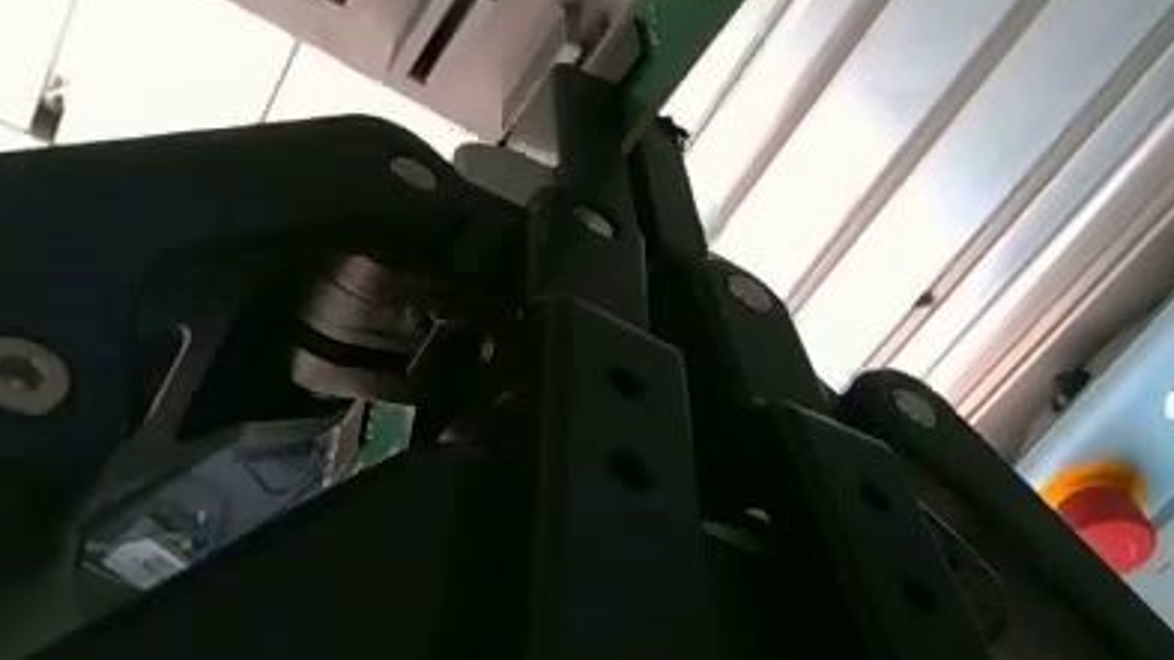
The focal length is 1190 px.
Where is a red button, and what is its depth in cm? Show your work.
Position in the image: (1106, 515)
Edges: (1083, 491), (1145, 559)
Size in the image = √((1145 - 1083)² + (559 - 491)²) = 92 px
True size ≈ 2.7 cm
Depth = focal length × true size / size in the image = 1190 × 2.7 / 92 = 34.9 cm
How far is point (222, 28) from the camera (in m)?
0.347
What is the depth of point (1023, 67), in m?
0.344
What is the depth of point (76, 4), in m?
0.346
